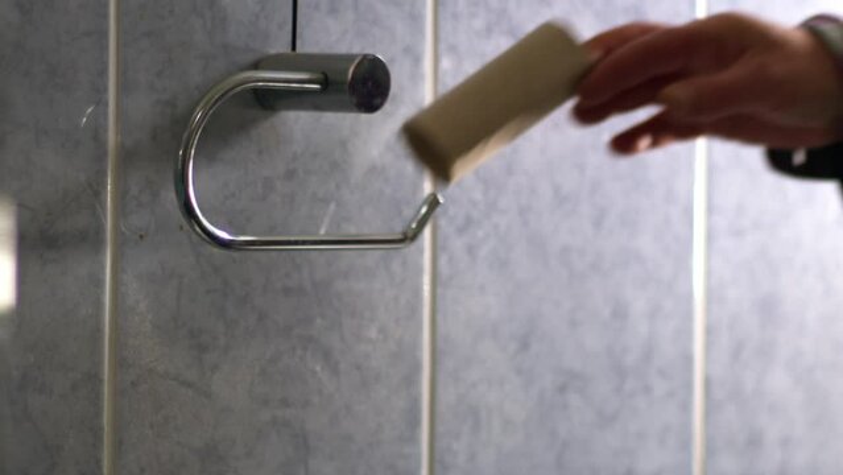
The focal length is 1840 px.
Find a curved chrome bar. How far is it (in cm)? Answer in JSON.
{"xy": [273, 240], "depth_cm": 97.6}
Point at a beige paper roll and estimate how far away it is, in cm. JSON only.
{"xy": [498, 102], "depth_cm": 90.7}
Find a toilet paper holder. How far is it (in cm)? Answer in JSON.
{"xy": [297, 95], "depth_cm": 102.7}
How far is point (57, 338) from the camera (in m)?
1.005
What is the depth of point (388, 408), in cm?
109.9
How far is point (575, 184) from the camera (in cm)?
116.6
